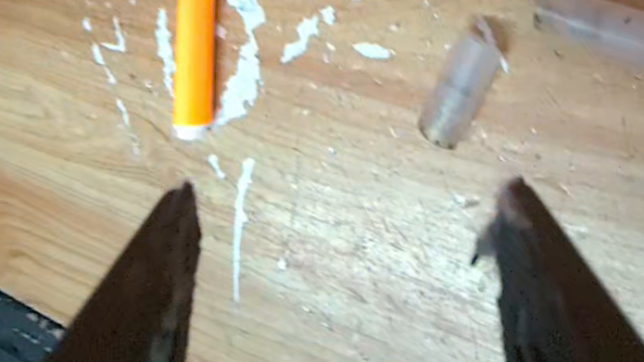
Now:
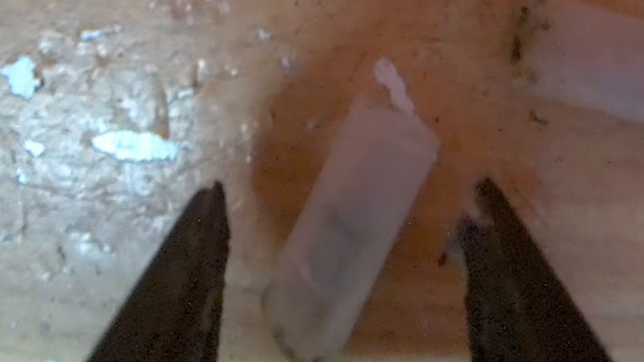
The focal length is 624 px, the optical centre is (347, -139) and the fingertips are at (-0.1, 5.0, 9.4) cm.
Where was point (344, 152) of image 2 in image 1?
[457, 54]
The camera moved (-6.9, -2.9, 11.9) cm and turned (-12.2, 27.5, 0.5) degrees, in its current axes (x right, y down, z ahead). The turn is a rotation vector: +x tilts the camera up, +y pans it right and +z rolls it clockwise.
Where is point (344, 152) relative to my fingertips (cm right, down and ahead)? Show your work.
In image 1: (457, 54)
Lens distortion: small
Corrected for the turn = (457, 54) rotated by (12.2, -27.5, -0.5) degrees = (152, -83)
Shift in y = -83 - 152 = -235 px
Pixels from centre = -83 - (-139) = 56 px
Depth = (focal length * move down - pixels from centre * move ahead) / shift = (624 * (-2.9) - 56 * 11.9) / (-235) = (-1809.6 - 666.4) / (-235) = -2476 / (-235) = 10.5 cm
Right of the camera ≈ -0.1 cm
Down from the camera ≈ 4.6 cm
From the fingertips = (right, down, depth) - fingertips = (-0.1, 4.6, 10.5) - (-0.1, 5.0, 9.4) = (0.0, -0.4, 1.1) cm
Between the fingers? maybe
